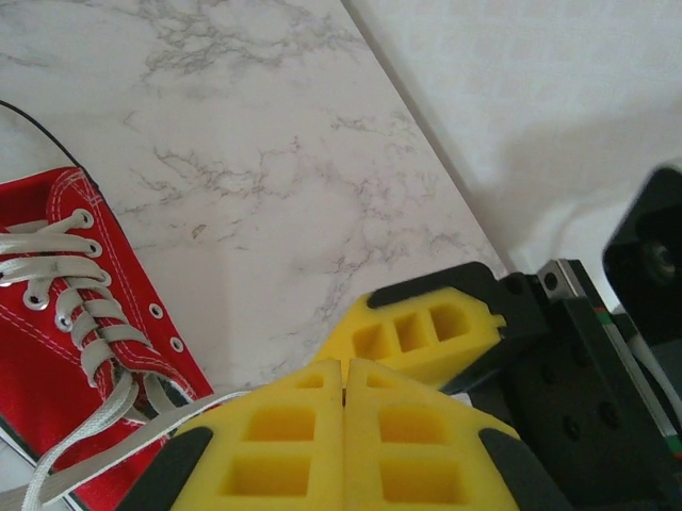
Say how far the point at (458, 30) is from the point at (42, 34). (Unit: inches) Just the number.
20.1
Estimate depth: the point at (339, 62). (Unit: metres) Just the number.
0.515
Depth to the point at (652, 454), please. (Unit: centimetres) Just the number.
10.0
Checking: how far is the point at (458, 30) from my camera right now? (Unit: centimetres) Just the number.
58.2
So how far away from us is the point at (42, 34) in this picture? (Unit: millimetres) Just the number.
260
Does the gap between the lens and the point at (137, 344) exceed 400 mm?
No.
